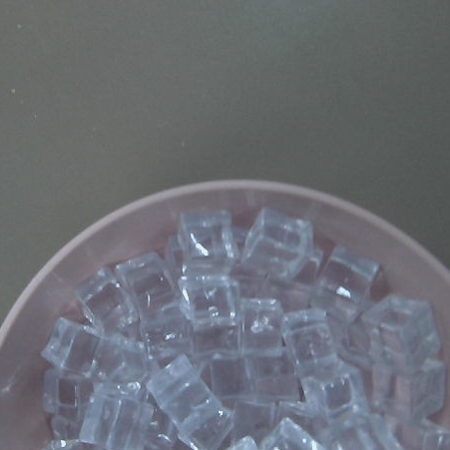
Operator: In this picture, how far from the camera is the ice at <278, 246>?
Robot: Estimated at 19.8 cm.
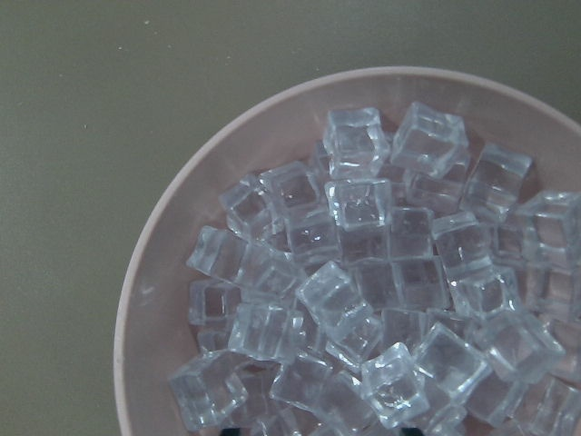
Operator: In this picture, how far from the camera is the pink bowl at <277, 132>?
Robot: Estimated at 17.4 cm.
